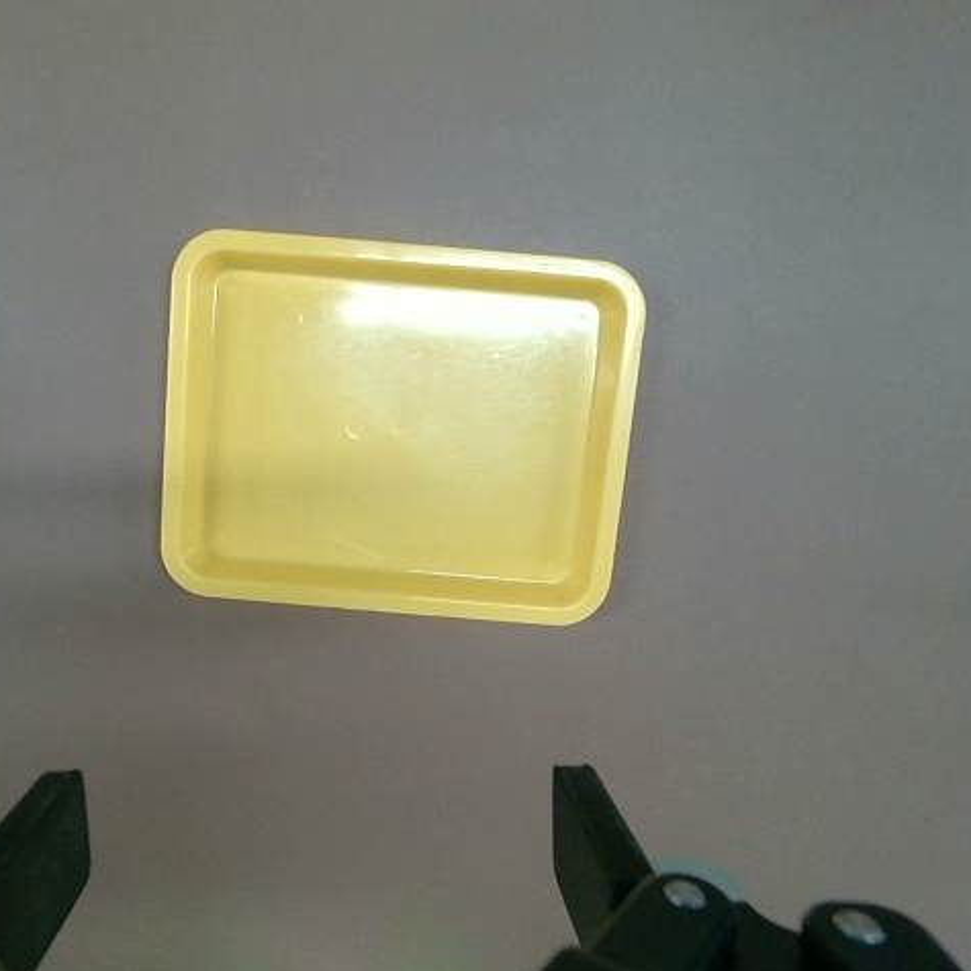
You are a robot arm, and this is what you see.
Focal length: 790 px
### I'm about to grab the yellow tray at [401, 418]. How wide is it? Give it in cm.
I'd put it at 33.2 cm.

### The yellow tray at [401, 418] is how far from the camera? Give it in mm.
Roughly 594 mm.

